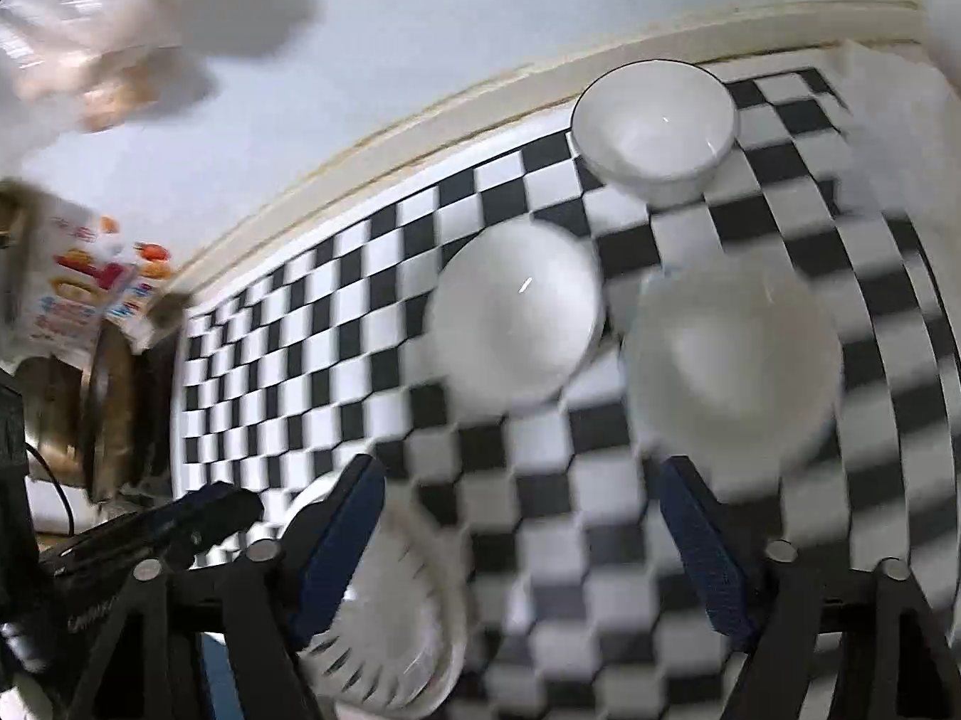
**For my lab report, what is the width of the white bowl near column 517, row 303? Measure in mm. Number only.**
118

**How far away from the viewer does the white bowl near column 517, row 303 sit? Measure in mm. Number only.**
309

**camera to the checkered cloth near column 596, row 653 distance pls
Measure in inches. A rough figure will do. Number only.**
10

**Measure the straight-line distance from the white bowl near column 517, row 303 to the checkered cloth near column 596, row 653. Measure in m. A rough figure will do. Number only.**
0.26

